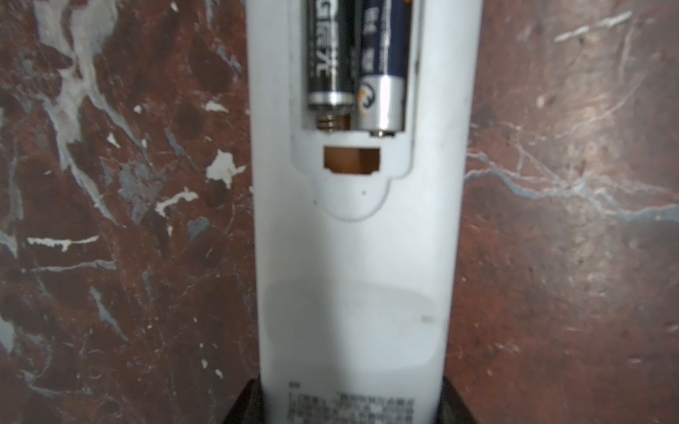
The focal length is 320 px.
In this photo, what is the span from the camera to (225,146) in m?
0.095

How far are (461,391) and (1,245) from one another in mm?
170

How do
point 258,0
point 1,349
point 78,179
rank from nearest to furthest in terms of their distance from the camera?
point 258,0
point 78,179
point 1,349

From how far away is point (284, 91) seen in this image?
2.64 inches

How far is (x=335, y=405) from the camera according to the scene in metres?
0.080

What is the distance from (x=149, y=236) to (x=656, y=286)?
0.145 metres

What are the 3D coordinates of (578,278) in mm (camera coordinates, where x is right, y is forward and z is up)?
(62, 79, -16)

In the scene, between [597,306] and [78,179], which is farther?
[78,179]

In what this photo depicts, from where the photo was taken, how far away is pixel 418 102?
6.2 centimetres

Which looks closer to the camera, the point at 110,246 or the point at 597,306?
the point at 597,306

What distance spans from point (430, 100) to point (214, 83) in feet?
0.205

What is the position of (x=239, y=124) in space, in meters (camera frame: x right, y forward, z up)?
(-0.028, 0.093, 0.023)

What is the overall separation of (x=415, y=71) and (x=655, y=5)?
0.178 ft

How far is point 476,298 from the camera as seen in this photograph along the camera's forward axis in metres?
0.086

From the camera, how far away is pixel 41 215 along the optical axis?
0.384 ft

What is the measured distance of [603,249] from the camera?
3.01 inches

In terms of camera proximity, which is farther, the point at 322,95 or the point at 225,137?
the point at 225,137

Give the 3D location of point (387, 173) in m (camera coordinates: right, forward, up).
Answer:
(0.010, 0.066, 0.008)

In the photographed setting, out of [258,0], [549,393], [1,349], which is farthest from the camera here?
[1,349]

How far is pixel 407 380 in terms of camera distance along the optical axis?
0.075 m

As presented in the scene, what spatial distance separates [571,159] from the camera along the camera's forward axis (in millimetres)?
74

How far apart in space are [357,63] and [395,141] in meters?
0.017

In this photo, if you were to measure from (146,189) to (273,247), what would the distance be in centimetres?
5.7
